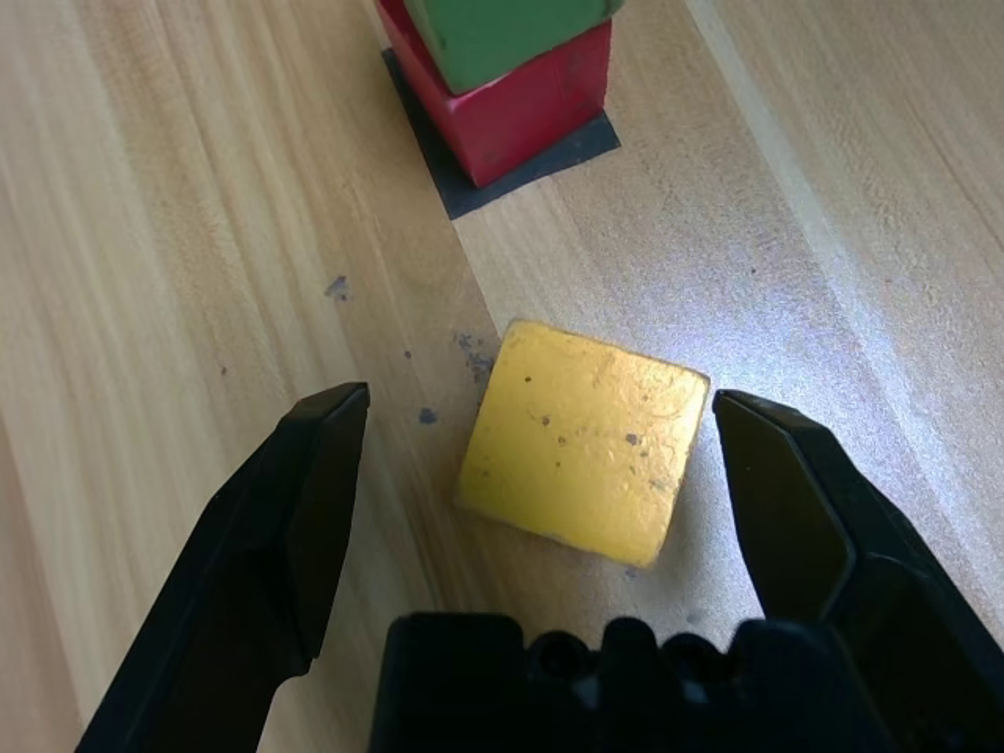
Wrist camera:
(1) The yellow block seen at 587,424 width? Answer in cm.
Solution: approximately 3.9cm
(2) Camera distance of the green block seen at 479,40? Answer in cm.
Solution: approximately 11.8cm
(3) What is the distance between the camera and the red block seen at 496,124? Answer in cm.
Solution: approximately 14.6cm
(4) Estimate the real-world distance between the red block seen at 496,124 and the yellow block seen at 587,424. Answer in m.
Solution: approximately 0.077m
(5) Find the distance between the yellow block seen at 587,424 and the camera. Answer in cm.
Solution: approximately 11.7cm
